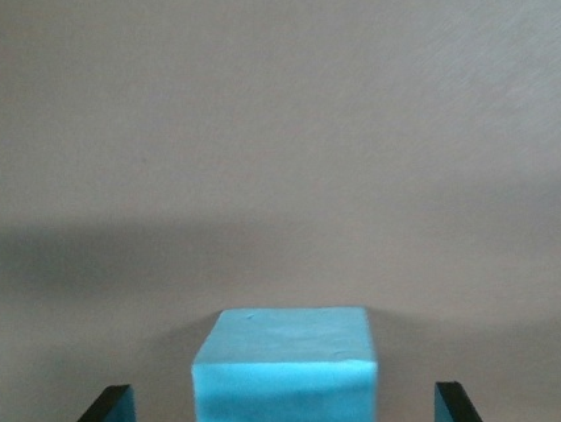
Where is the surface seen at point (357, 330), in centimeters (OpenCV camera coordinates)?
(2.9, 4.5, 19.3)

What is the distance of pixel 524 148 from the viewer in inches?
8.12

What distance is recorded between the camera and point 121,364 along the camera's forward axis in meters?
0.236

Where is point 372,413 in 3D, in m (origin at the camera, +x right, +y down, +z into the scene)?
(0.030, 0.065, 0.163)

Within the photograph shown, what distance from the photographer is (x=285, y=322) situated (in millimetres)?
206

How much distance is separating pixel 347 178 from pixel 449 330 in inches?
3.17

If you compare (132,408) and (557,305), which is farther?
(557,305)

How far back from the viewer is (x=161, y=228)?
0.742ft

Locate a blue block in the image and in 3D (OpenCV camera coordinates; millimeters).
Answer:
(281, 413), at (0, 65, 165)

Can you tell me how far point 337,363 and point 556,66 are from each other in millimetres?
150

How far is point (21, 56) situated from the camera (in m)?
0.223

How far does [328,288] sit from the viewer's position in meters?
0.222

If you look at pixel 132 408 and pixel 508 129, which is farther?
pixel 508 129

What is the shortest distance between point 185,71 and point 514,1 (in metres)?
0.139

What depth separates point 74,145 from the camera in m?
0.226

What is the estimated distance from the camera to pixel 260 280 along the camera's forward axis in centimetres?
22.4

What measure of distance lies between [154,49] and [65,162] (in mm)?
63
